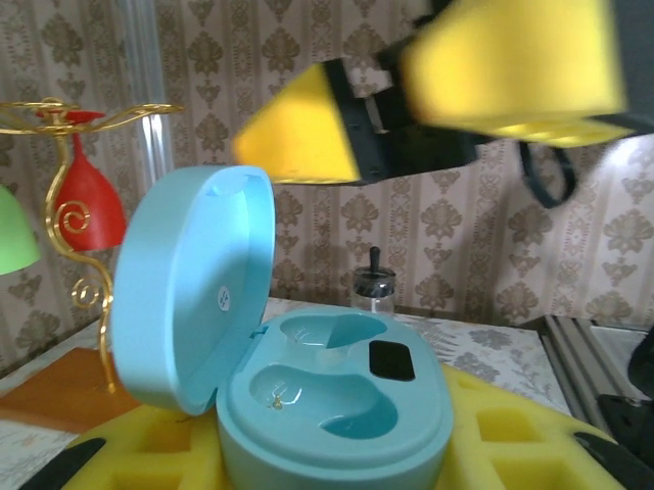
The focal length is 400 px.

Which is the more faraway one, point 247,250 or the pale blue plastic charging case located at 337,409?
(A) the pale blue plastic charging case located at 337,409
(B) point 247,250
B
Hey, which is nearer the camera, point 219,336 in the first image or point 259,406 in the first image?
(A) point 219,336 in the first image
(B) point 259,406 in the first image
B
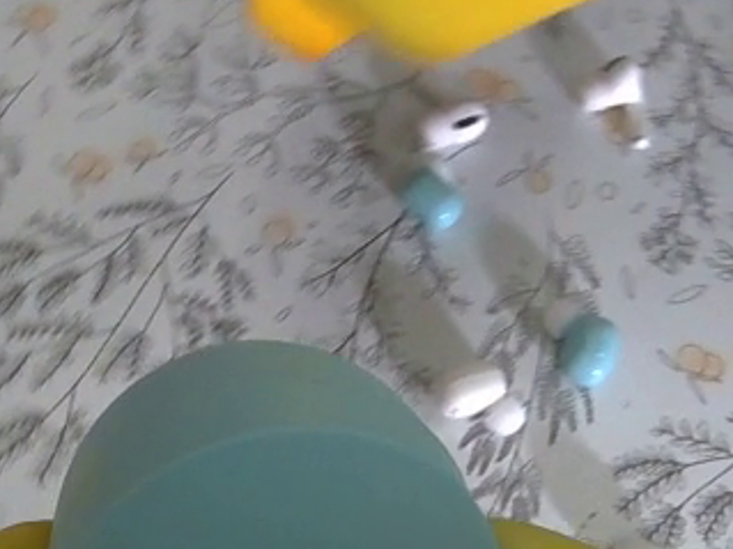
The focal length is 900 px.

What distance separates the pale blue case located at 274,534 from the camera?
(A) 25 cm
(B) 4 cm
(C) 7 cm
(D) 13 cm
C
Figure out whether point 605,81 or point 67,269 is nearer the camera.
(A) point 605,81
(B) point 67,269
B
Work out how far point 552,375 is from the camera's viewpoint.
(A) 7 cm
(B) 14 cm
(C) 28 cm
C
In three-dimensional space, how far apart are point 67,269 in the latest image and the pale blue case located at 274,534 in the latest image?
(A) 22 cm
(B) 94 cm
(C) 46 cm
A
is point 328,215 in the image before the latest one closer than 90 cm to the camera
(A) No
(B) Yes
B
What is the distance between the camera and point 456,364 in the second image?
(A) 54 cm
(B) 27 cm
B
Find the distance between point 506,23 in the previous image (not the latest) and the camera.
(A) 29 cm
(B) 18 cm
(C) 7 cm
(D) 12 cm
C
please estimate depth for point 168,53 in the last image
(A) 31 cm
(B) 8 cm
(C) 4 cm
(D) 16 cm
A
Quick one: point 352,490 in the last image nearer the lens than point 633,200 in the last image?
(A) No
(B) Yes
B
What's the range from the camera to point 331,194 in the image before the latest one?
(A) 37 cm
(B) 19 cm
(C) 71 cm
C
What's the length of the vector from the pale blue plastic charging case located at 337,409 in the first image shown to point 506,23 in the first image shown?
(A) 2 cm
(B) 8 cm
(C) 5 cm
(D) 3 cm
B
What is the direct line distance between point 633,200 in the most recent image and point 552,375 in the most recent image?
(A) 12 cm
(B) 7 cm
B
